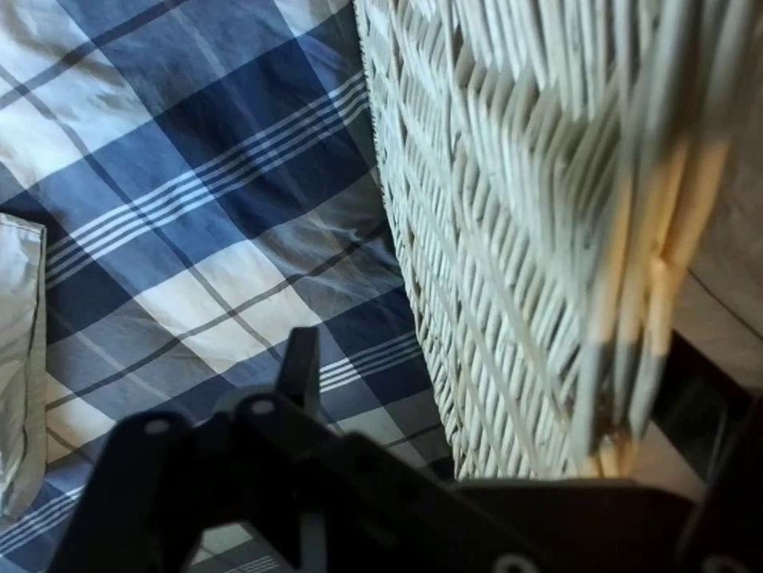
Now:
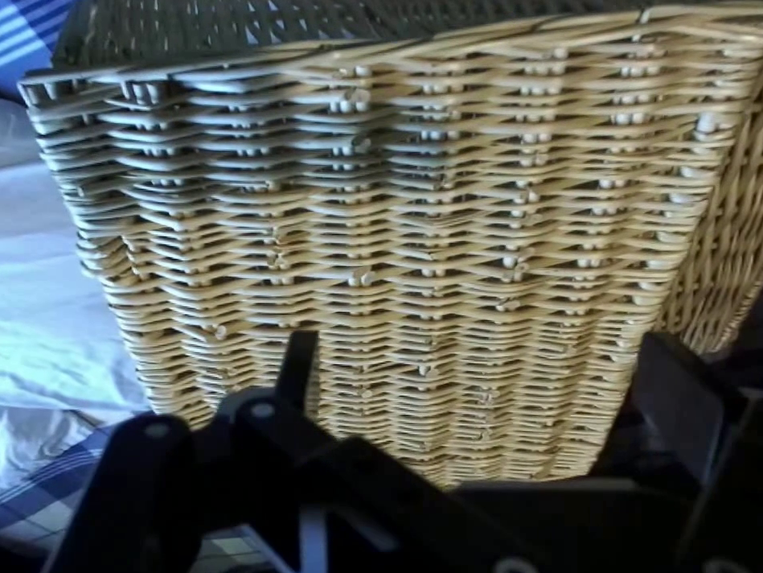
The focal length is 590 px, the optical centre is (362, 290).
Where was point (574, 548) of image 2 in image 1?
on the gripper
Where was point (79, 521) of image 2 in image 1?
on the gripper
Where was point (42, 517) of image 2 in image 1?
out of view
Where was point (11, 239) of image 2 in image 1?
out of view
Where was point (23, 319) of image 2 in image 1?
out of view
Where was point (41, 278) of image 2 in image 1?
out of view
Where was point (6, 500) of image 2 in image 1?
out of view
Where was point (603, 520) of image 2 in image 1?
on the gripper
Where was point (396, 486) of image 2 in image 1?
on the gripper
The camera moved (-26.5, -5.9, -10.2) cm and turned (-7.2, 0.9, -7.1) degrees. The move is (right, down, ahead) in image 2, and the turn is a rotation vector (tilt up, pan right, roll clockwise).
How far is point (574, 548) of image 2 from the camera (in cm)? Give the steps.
Match in image 1: it moves with the camera, so can't triangulate
Depth ~ 8.4 cm
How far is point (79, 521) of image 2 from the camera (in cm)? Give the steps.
Match in image 1: it moves with the camera, so can't triangulate
Depth ~ 8.6 cm
